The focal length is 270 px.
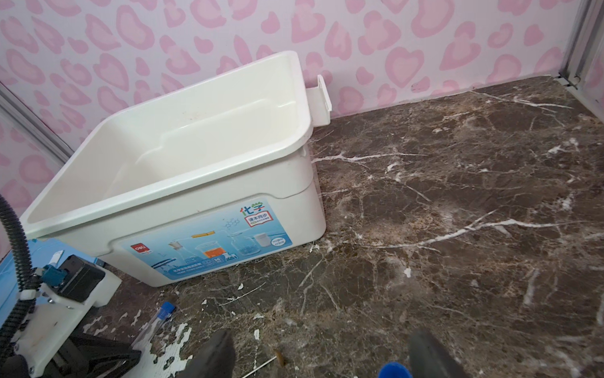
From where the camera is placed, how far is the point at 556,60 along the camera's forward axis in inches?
18.48

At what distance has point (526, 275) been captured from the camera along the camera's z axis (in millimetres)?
264

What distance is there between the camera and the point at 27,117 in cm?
71.5

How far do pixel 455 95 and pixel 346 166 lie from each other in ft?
0.832

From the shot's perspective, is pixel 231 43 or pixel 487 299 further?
pixel 231 43

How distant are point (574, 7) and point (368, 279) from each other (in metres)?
0.542

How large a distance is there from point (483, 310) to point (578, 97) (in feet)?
1.250

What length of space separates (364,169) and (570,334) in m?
0.297

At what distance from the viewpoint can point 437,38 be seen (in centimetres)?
47.7

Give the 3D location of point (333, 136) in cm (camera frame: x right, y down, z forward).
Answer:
(6.4, -9.6, 52.7)

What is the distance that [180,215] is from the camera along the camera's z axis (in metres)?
0.297

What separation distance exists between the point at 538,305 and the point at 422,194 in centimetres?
17.0

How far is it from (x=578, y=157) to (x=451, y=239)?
0.206 m

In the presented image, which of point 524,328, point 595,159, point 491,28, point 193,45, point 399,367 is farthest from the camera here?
point 193,45

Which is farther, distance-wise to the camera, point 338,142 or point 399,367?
point 338,142

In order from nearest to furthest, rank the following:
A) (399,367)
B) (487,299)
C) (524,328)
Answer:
(399,367) → (524,328) → (487,299)

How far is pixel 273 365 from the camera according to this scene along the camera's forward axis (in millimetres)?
289

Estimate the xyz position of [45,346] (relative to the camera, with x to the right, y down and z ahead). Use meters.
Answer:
(-0.219, 0.126, 0.245)

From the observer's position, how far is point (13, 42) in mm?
605

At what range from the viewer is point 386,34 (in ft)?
1.599

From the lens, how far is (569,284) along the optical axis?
0.806 ft

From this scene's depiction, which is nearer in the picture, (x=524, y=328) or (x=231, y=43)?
(x=524, y=328)

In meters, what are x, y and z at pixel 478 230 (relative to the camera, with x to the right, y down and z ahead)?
(0.213, 0.047, 0.310)
